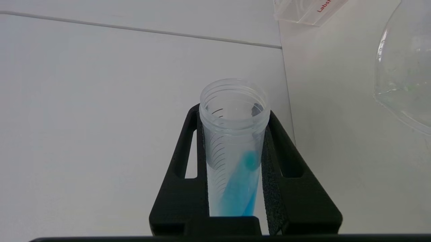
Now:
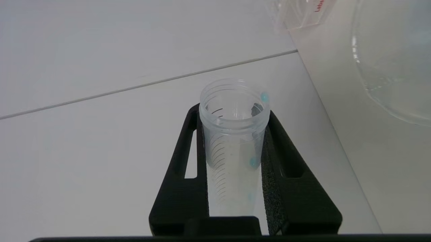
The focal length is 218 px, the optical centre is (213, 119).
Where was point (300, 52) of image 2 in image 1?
[284, 49]
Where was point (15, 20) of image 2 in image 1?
out of view
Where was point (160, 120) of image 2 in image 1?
[122, 72]
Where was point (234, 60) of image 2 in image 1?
[219, 34]
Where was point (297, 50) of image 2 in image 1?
[281, 47]
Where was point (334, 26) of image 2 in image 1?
[328, 32]
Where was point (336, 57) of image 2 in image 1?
[319, 63]
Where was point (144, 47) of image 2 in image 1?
out of view
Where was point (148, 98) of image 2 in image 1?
[114, 43]
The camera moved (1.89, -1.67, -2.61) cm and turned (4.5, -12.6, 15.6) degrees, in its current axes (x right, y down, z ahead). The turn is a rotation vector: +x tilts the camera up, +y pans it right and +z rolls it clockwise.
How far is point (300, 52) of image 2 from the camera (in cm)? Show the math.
Same point in image 1: (284, 49)
Lens distortion: small
With the camera's turn undone = (284, 49) rotated by (-4.5, 12.6, -15.6) degrees = (317, 38)
Parallax in x = 317 − 300 = 17 px
Pixels from centre = 317 − 213 = 104 px
Depth = (focal length × move right − pixels from centre × move ahead) ÷ parallax = (218 × 1.89 − 104 × (-2.61)) ÷ 17 = (412.02 − (-271.44)) ÷ 17 = 683.46 ÷ 17 = 40.2 cm
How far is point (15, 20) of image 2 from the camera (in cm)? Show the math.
Same point in image 1: out of view, so can't triangulate
Estimated depth ≈ 46.3 cm
